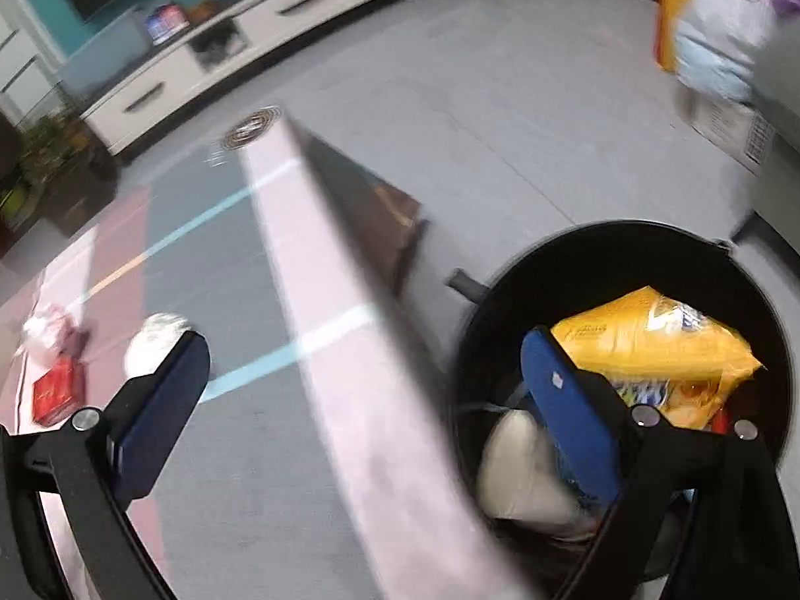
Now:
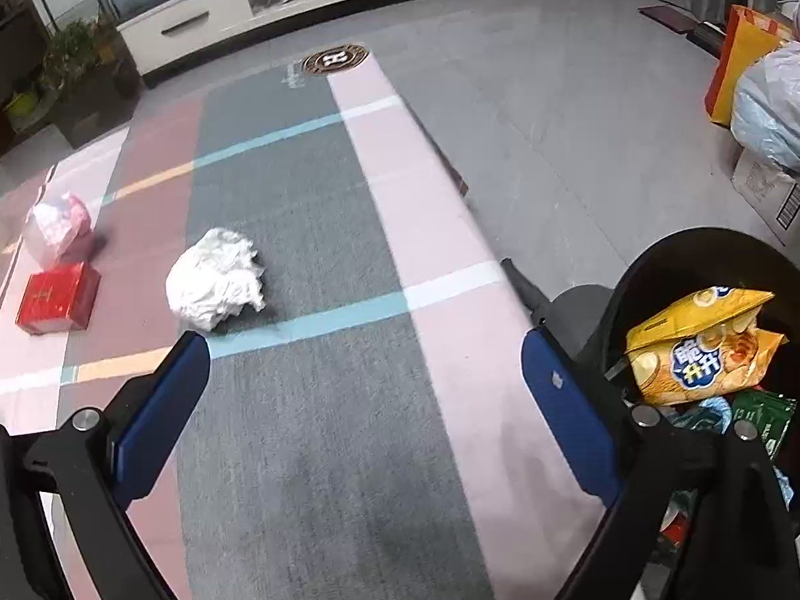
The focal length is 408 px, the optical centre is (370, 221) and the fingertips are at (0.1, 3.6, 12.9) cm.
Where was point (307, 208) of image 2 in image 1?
[227, 279]
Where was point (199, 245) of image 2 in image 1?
[146, 330]
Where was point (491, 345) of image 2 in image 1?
[363, 378]
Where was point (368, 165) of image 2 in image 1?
[272, 231]
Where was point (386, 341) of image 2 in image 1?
[286, 385]
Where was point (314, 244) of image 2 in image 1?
[234, 311]
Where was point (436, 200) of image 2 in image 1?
[321, 255]
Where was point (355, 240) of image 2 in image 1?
[263, 303]
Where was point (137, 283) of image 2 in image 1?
[115, 365]
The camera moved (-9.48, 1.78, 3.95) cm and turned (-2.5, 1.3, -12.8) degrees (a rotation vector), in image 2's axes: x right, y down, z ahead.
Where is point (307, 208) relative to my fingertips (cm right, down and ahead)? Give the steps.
In image 1: (227, 279)
Lens distortion: too large to triangulate
Estimated depth ≈ 30.3 cm
Right of the camera = (x - centre x) × depth / focal length = (307 - 370) × 30.3 / 408 = -4.7 cm
Down from the camera = (y - centre y) × depth / focal length = (208 - 221) × 30.3 / 408 = -1.0 cm
From the fingertips = (right, down, depth) - fingertips = (-4.7, -1.0, 30.3) - (0.1, 3.6, 12.9) = (-4.8, -4.6, 17.4) cm
Between the fingers? no
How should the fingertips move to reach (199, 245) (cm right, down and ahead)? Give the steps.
In image 1: (146, 330)
Lens distortion: too large to triangulate
Estimated depth ≈ 25.1 cm
Right of the camera ≈ -11.2 cm
Down from the camera ≈ 1.6 cm
From the fingertips = (right, down, depth) - fingertips = (-11.2, 1.6, 25.1) - (0.1, 3.6, 12.9) = (-11.3, -2.0, 12.2) cm
Between the fingers? no
